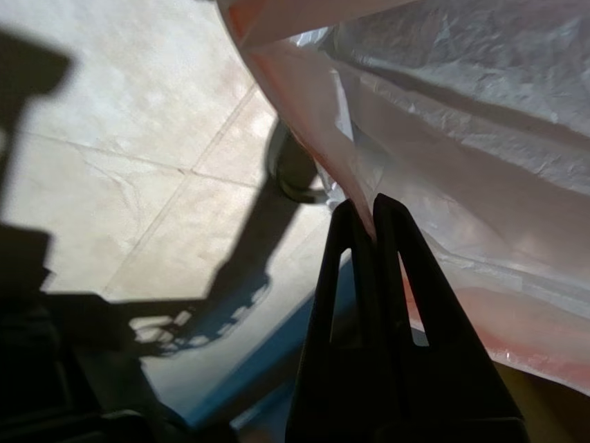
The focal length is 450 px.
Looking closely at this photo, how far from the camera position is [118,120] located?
1.429 feet

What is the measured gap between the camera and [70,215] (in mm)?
499

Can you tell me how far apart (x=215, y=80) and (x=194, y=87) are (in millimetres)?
22

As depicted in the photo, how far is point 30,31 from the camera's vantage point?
344mm

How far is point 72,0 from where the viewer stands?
0.339 meters

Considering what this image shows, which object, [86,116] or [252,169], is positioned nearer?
[86,116]

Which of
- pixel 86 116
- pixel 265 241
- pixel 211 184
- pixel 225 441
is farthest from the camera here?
pixel 225 441

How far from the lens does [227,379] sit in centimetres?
113.8

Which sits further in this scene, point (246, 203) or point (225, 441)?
point (225, 441)

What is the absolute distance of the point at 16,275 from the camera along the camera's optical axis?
1.724ft

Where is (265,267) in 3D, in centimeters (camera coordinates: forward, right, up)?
(79.4, -5.1, -8.1)

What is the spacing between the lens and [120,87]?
1.345 feet

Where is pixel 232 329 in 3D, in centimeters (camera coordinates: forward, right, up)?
(92.5, -12.6, -22.0)

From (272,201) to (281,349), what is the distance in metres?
0.640

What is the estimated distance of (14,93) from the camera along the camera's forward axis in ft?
1.223

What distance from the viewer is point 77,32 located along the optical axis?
35.8 cm

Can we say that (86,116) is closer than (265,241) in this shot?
Yes

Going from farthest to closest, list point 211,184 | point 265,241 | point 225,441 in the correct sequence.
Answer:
point 225,441 → point 265,241 → point 211,184

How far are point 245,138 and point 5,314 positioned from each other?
1.062 ft

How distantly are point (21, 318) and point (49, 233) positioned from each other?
0.097 meters

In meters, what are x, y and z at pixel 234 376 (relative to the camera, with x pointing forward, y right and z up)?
(1.145, -0.153, -0.393)

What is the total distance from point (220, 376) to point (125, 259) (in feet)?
1.955

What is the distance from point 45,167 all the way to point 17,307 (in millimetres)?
185
